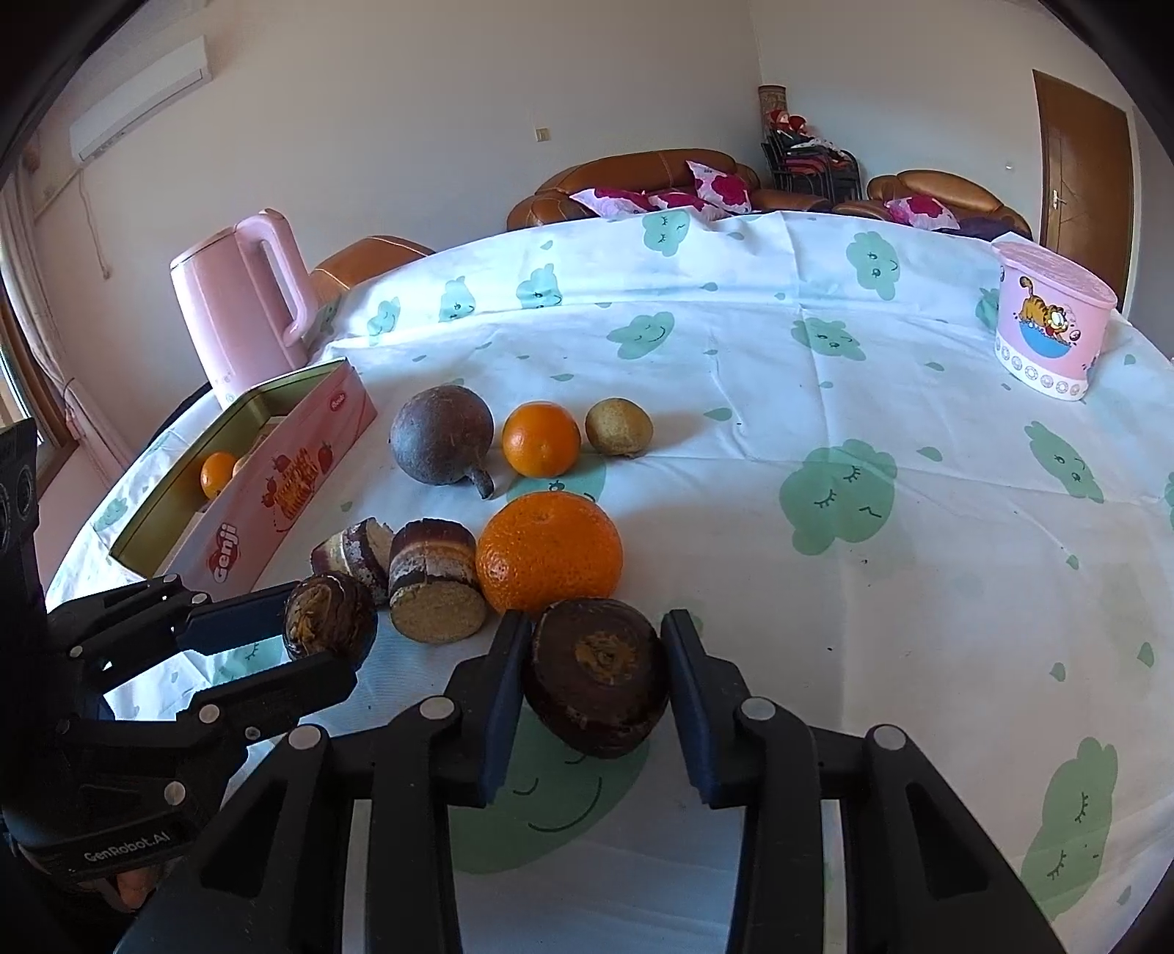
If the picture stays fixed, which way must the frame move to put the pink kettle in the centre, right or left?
left
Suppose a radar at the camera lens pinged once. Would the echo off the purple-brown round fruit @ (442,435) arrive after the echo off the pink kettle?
no
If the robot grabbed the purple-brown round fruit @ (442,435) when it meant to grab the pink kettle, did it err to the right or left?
right
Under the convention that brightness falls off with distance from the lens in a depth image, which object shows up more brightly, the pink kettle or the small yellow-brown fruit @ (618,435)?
the small yellow-brown fruit
